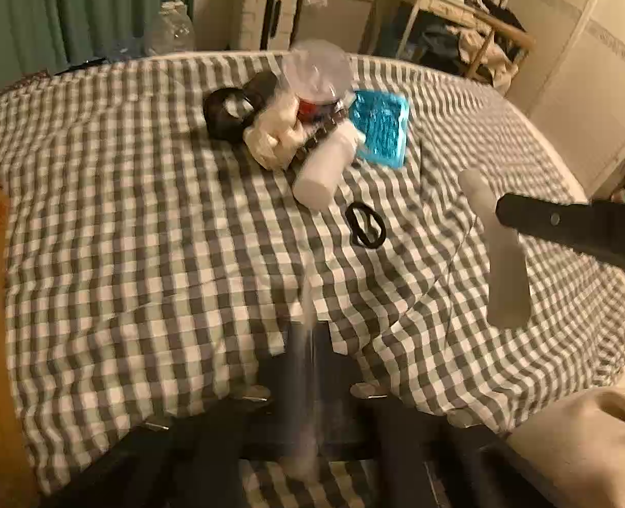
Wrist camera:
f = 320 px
> The surface at (414, 73) — depth?
38.9cm
> I'd like the distance from the camera to the surface at (40, 198).
19.6cm
> Between the surface at (204, 109) and the surface at (504, 19), how much farther out is the latter?
112.9cm
